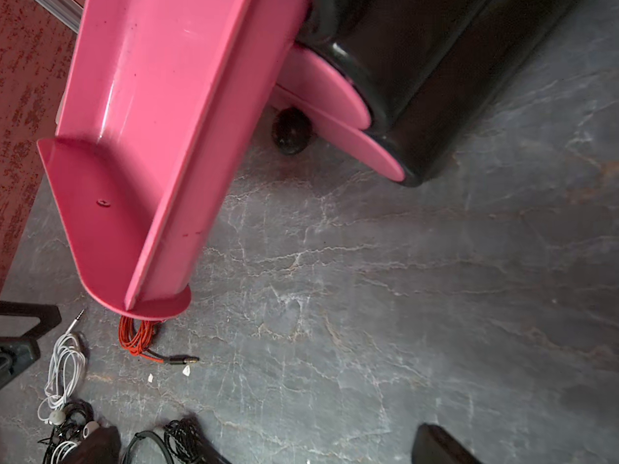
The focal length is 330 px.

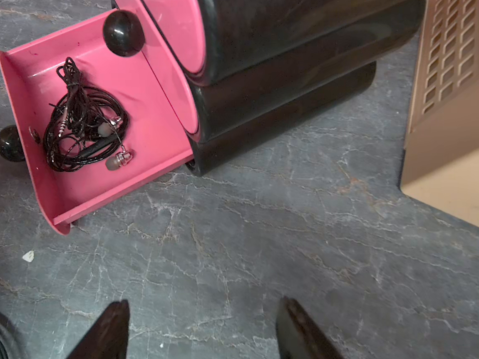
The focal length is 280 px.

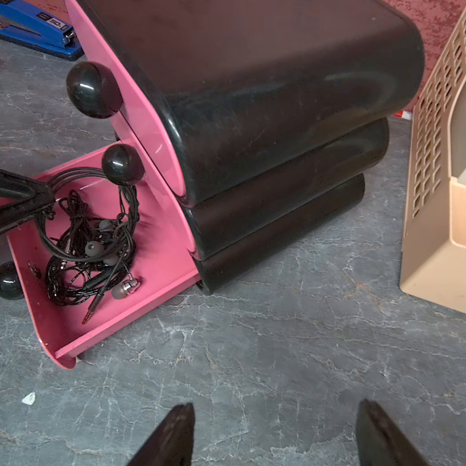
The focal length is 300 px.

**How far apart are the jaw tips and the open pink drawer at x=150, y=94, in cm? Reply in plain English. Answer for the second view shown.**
Estimated at 23.0cm.

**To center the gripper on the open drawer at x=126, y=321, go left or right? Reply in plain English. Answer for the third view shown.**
Looks like left.

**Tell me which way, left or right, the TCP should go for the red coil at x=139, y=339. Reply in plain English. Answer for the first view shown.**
For the red coil at x=139, y=339, it's left.

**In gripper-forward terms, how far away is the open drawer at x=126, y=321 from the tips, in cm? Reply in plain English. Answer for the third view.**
Something like 12.9cm.

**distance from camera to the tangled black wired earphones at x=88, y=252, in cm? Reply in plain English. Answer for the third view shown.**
About 26.5cm from the camera.

